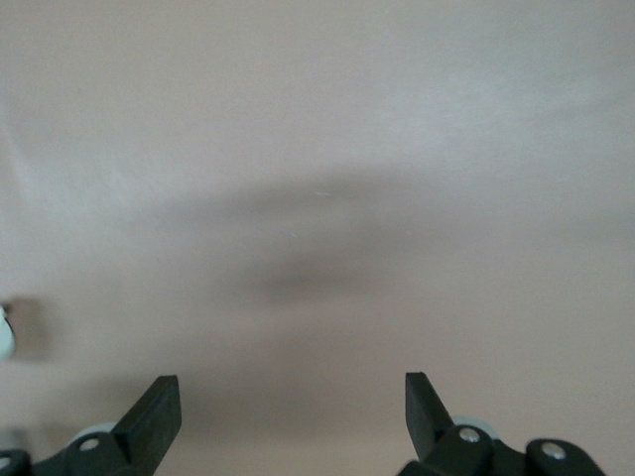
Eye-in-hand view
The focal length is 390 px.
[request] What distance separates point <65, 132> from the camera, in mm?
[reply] Looks like 452 millimeters.
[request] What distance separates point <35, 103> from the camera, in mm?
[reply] Looks like 451 millimeters.
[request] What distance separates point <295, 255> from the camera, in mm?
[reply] Looks like 433 millimeters.
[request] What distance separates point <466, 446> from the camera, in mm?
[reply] Looks like 99 millimeters.
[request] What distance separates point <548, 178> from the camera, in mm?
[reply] Looks like 370 millimeters.
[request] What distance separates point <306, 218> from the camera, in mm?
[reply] Looks like 422 millimeters.
